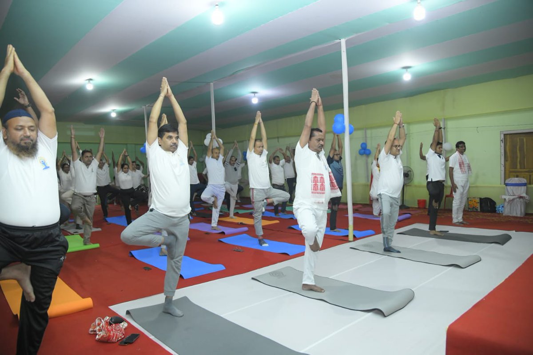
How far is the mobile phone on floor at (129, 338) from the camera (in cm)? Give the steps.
Opposite edges: (120, 345), (139, 333)
Actual span ≈ 17.3 cm
Span in pixels = √((139 - 120)² + (345 - 333)²) = 22 px
Focal length ≈ 350 px
Distance from the camera = focal length · actual span / span in pixels = 350 · 17.3 / 22 = 275.2 cm
